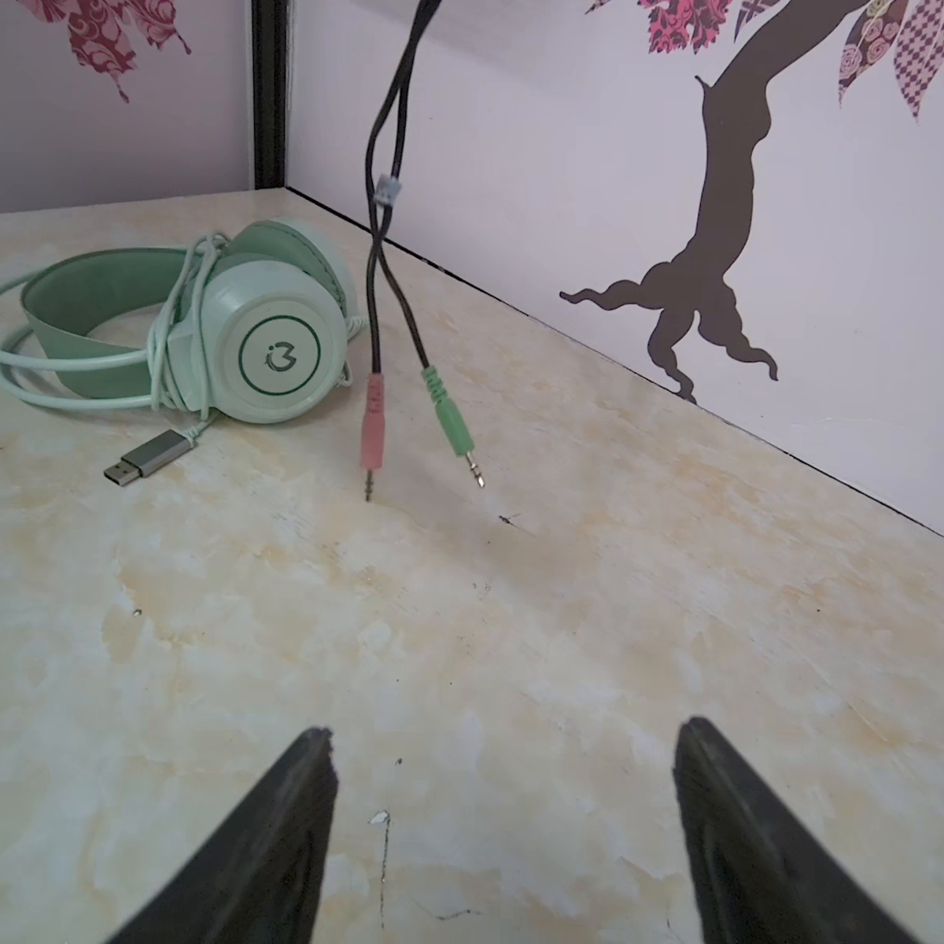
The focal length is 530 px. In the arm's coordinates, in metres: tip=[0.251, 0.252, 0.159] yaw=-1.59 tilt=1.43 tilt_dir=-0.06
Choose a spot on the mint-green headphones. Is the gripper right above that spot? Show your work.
Mint-green headphones: at (255, 326)
Spot straight below the gripper: below the image
Offset right in the image ≈ -0.132 m
Offset up in the image ≈ 0.252 m
Image right, in the arm's axes = (cos(yaw), sin(yaw)) = (cos(-1.59), sin(-1.59)) = (-0.019, -1.000)
Image up, in the arm's axes = (-sin(yaw), cos(yaw)) = (1.000, -0.019)
Move = offset right × image right + offset up × image up = -0.132 × (-0.019, -1.000) + 0.252 × (1.000, -0.019) = (0.255, 0.127) m
New position = tip + move = (0.251, 0.252) + (0.255, 0.127) = (0.506, 0.379) m
Distance to move = √(0.255² + 0.127²) = 0.285 m
Lined up (within 0.02 m)? 0.285 ≥ 0.02, so no
